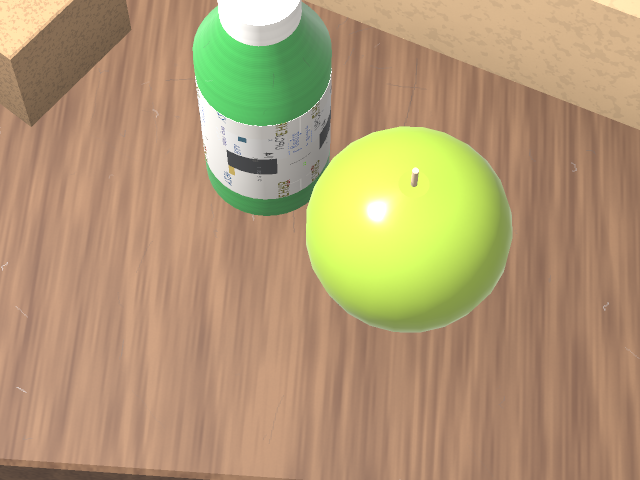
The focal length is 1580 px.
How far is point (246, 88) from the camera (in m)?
0.57
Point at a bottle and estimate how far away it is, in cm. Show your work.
Position in the image: (264, 102)
Endpoints: (199, 108), (330, 108)
Size in pixels = 330 - 199 = 131 px
Physical size ≈ 5.1 cm
Distance from the camera = focal length × physical size / size in pixels = 1580 × 5.1 / 131 = 61.5 cm
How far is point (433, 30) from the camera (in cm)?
68.1
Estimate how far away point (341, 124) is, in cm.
67.7
